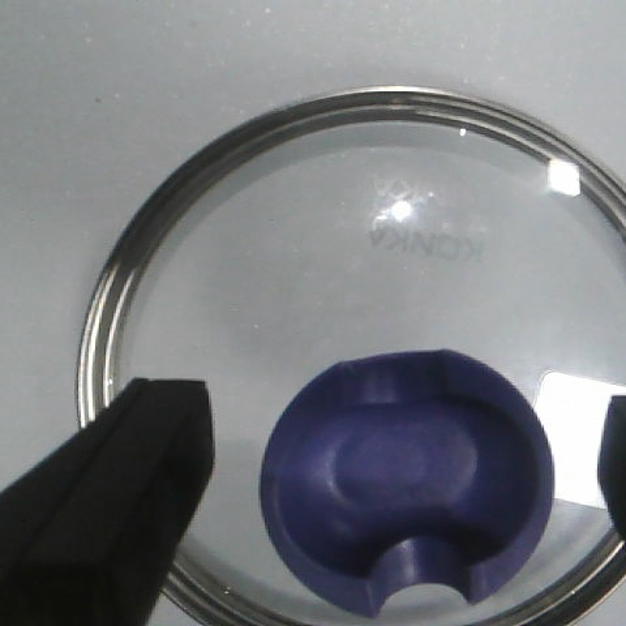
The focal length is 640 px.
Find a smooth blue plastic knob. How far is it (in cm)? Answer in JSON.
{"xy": [407, 491], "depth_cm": 13.5}
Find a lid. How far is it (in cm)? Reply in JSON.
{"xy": [387, 261], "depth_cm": 18.3}
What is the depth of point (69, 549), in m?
0.068
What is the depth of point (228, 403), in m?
0.187
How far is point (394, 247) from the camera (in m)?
0.182
